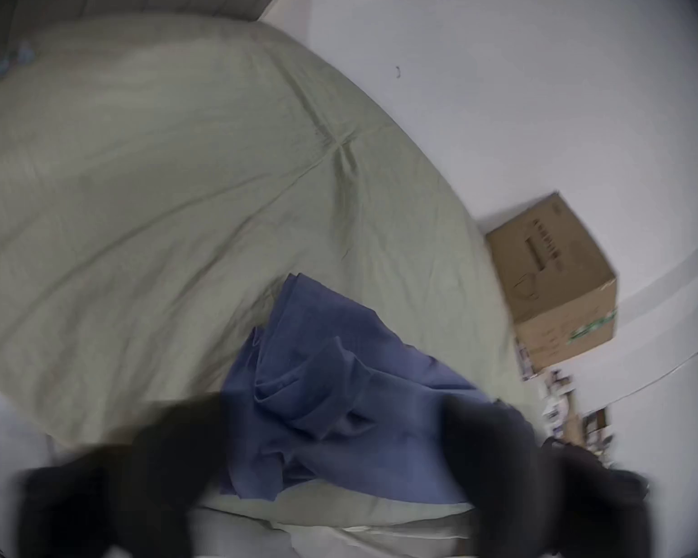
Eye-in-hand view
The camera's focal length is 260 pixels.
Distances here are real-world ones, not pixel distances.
the spot at pixel (186, 114) to the spot at pixel (115, 222) straight line - 15 cm
the spot at pixel (115, 222) depth - 11 cm
the spot at pixel (382, 291)/the spot at pixel (472, 199) farther from lens - The spot at pixel (472, 199)
the spot at pixel (186, 114) depth - 19 cm
the spot at pixel (277, 199) distance from viewpoint - 23 cm
